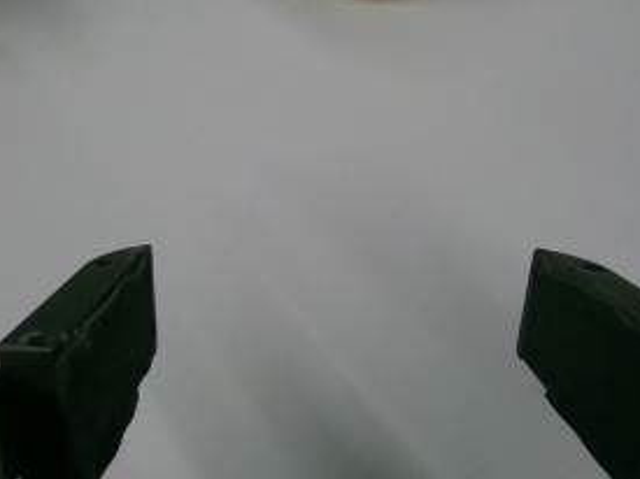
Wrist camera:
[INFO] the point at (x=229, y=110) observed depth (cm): 23.6
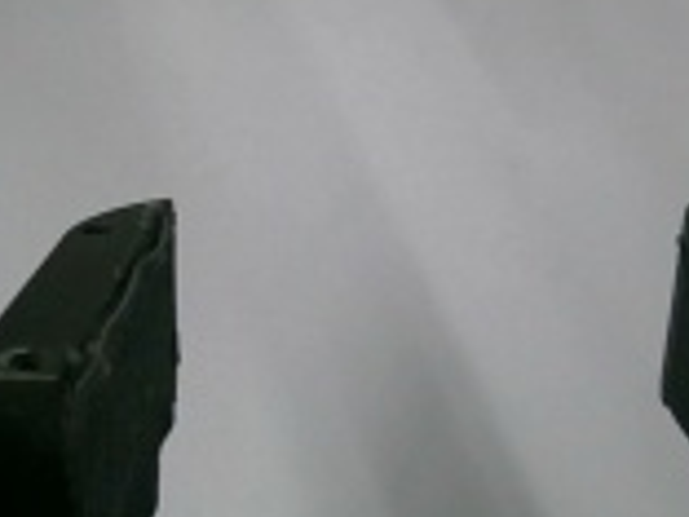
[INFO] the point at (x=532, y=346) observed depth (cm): 16.9
